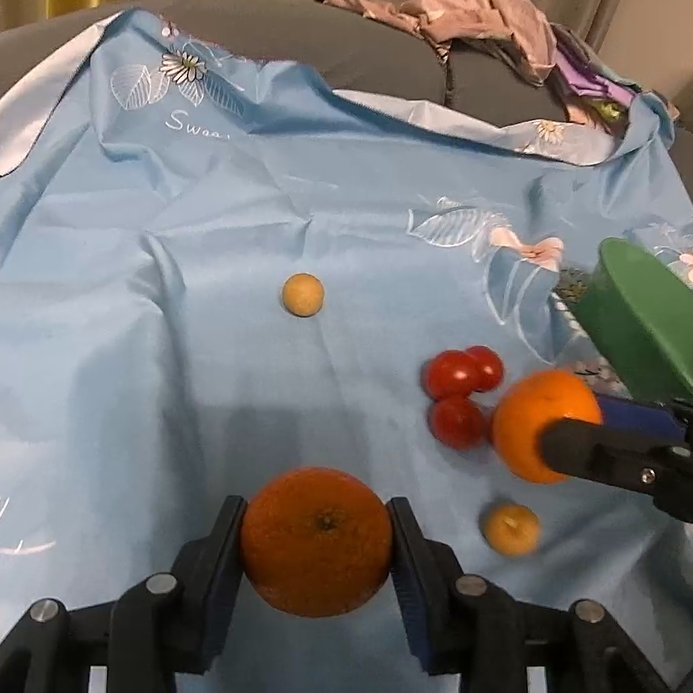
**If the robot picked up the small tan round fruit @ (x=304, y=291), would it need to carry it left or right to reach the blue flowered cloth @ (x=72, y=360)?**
left

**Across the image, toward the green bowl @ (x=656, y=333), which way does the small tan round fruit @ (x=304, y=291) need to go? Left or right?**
right

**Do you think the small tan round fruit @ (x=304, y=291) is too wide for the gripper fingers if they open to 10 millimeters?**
yes

